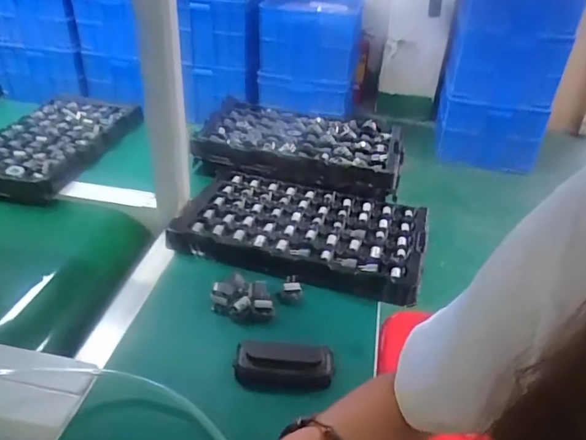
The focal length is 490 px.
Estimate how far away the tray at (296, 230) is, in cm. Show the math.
Edge pixels: (170, 222), (421, 272)
Physical size: about 39.4 cm
Size in pixels = sqrt((421 - 170)^2 + (272 - 222)^2) = 256 px
Distance = focal length * physical size / size in pixels = 490 * 39.4 / 256 = 75.4 cm
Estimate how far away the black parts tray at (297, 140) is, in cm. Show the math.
Edge pixels: (190, 137), (400, 176)
Physical size: about 40.0 cm
Size in pixels = sqrt((400 - 190)^2 + (176 - 137)^2) = 214 px
Distance = focal length * physical size / size in pixels = 490 * 40.0 / 214 = 91.6 cm
